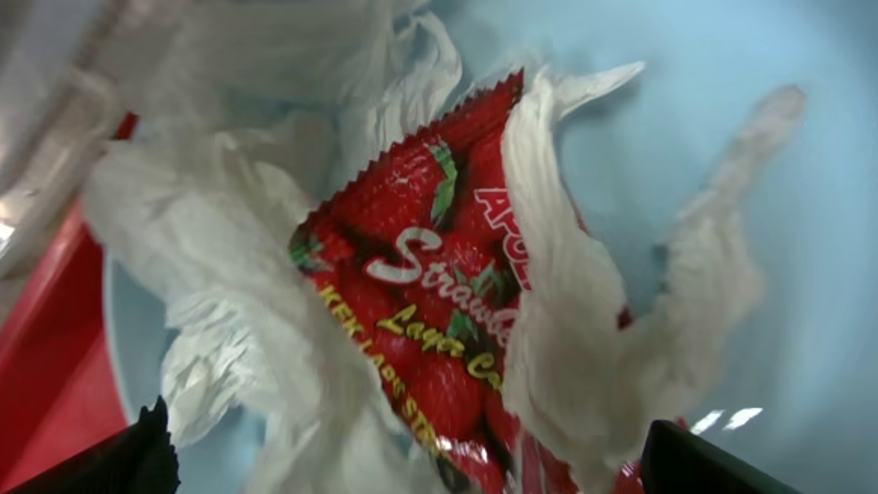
fingertips—the red wrapper distance, in mm? Roughly is fine. Say it as you would aloud.
Answer: Thirty-seven millimetres
How far ahead of the fingertips, along the approach axis, is the light blue plate @ <721, 47>, in mm? Roughly is fine. Say it as you would aloud.
Answer: Thirty-nine millimetres
Where do I need to move, side to side and up and down, to be pointing at the light blue plate @ <721, 47>, in mm? Roughly is fine. Say it as you would aloud.
Answer: Sixty-five millimetres to the right, then seventy millimetres up
